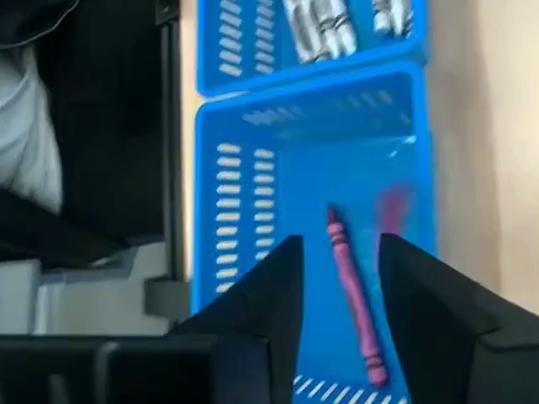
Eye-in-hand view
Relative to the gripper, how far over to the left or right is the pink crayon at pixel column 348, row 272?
That's 1 cm right.

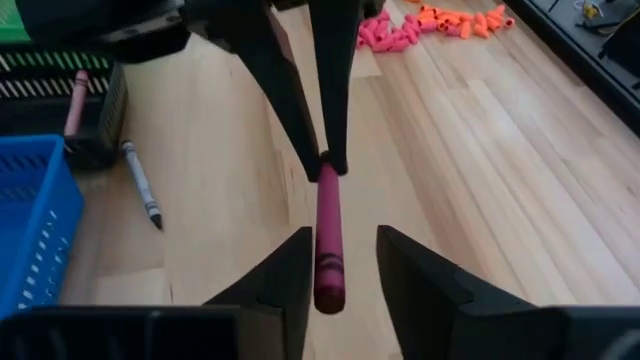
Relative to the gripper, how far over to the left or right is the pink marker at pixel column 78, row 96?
That's 21 cm left.

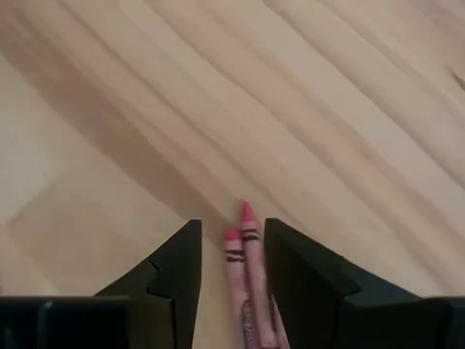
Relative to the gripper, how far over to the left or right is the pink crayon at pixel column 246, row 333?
That's 1 cm right.

